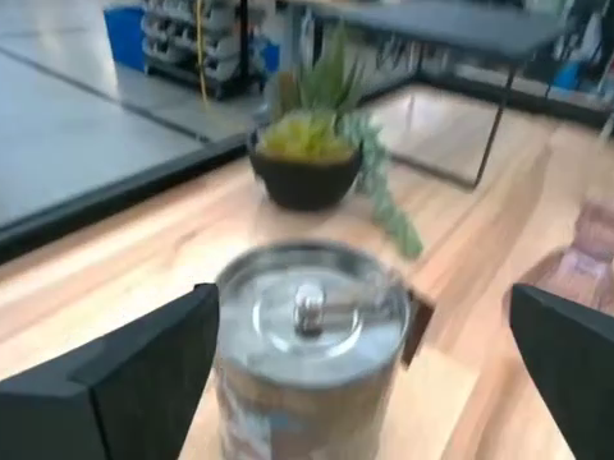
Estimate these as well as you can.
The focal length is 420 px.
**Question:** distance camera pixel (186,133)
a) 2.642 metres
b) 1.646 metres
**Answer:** a

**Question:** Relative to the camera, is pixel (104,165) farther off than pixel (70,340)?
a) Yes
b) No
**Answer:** a

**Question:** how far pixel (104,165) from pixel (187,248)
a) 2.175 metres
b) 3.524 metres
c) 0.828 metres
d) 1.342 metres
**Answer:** a

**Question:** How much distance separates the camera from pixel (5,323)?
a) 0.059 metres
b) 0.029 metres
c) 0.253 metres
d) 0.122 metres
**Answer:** c

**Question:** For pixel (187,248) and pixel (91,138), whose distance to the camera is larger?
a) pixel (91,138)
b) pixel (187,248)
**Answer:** a

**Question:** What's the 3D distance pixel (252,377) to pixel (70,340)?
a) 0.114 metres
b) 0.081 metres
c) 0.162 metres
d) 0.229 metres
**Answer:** c

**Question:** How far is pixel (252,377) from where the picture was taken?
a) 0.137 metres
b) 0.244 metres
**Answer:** a

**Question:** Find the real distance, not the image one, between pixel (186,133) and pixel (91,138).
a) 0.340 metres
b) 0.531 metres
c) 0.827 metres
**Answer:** b

